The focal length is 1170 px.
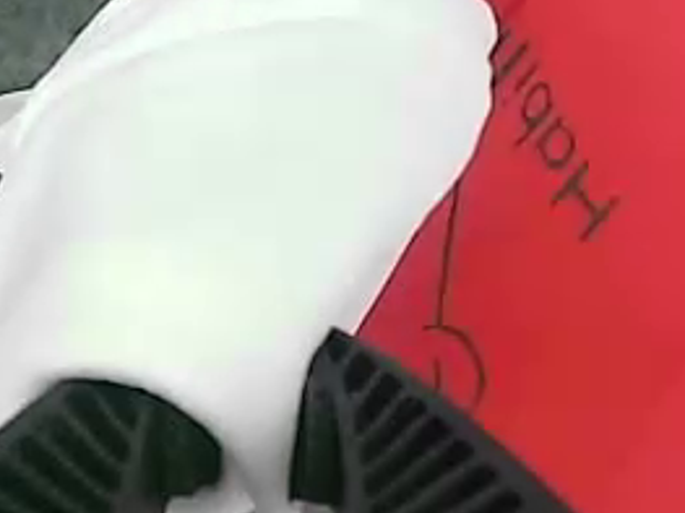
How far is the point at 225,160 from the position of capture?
0.14 m

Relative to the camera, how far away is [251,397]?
126 mm

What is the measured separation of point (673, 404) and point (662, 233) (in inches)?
1.86

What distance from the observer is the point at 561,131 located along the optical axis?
31.5 centimetres

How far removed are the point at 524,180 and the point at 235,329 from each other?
197 millimetres

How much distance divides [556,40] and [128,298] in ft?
0.68

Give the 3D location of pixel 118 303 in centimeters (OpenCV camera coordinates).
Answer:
(-2.4, 0.5, 12.7)

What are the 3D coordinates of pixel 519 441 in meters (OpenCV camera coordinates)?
(0.045, 0.047, 0.306)

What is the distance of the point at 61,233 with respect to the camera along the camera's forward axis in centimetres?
13.3

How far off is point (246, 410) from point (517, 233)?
19.8 centimetres

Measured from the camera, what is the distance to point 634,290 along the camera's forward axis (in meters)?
0.33

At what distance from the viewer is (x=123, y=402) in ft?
0.39

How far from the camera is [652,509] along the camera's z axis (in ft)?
1.04

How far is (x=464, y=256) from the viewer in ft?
1.00

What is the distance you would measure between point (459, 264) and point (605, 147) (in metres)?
0.06

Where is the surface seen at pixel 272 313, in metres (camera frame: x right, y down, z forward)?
(-0.008, 0.006, 0.131)

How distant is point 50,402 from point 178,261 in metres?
0.02

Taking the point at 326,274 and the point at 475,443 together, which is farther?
the point at 326,274

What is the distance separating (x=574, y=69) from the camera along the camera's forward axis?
31.2 centimetres
